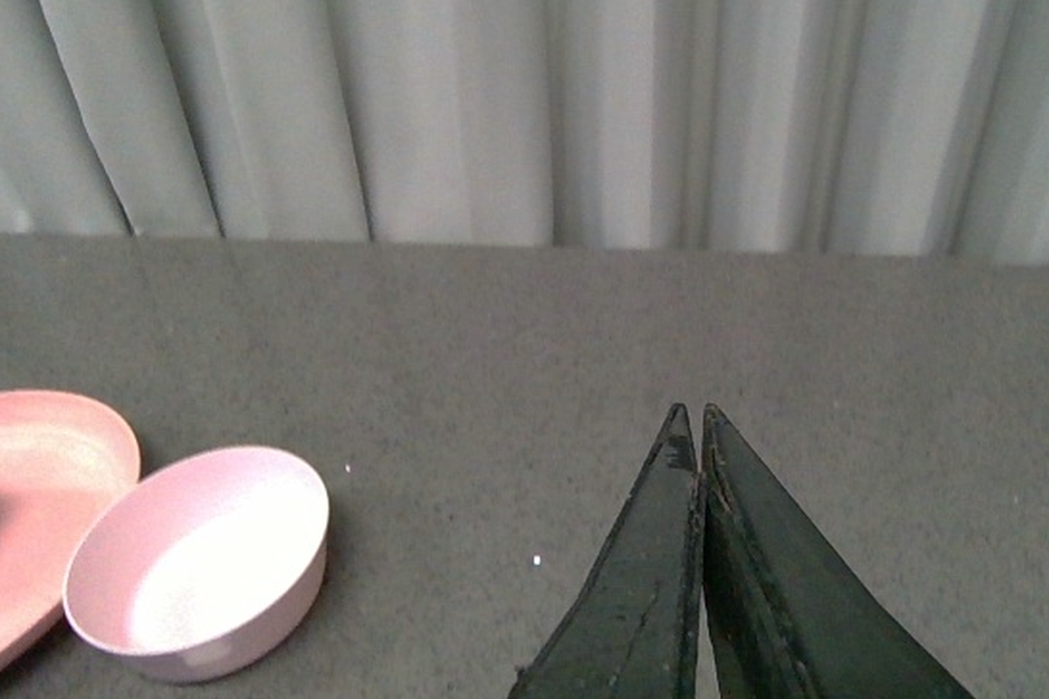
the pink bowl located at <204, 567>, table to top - 1.8 inches
